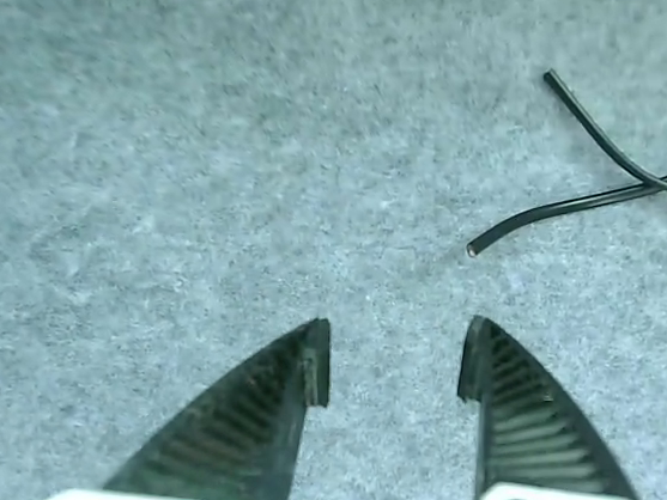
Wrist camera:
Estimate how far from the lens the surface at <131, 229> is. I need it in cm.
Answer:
Depth: 22.2 cm.
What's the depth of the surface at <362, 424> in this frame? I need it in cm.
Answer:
Roughly 24.1 cm from the viewpoint.
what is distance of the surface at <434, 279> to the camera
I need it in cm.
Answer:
It's roughly 22.1 cm from the lens.
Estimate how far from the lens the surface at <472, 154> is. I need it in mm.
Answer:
It's about 207 mm away.
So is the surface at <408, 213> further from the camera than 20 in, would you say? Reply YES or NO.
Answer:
NO
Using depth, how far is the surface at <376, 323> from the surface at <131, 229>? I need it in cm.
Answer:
Straight line: 10.7 cm.
